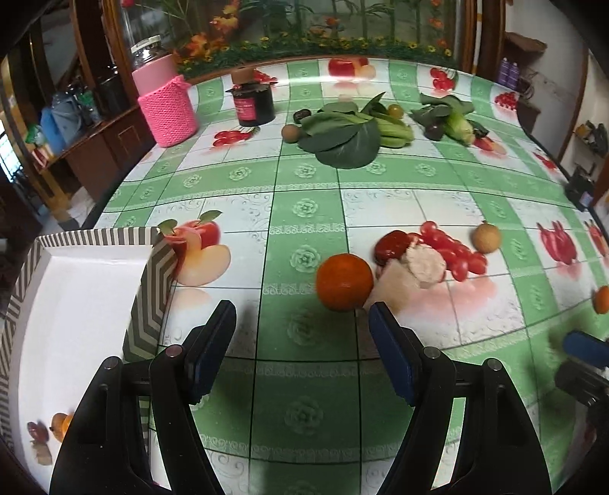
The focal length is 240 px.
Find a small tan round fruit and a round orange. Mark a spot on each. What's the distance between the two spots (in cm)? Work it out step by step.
Small tan round fruit: at (487, 236), depth ≈ 13.6 cm
Round orange: at (345, 281), depth ≈ 12.3 cm
Offset across the image ≈ 11.9 cm
Depth offset = 13.6 − 12.3 = 1.3 cm
Distance = √(offset across the image² + depth offset²) = √(11.9² + 1.3²) = 12.0 cm
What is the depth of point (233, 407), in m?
0.106
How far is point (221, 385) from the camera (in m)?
0.115
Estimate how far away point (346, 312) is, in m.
0.137
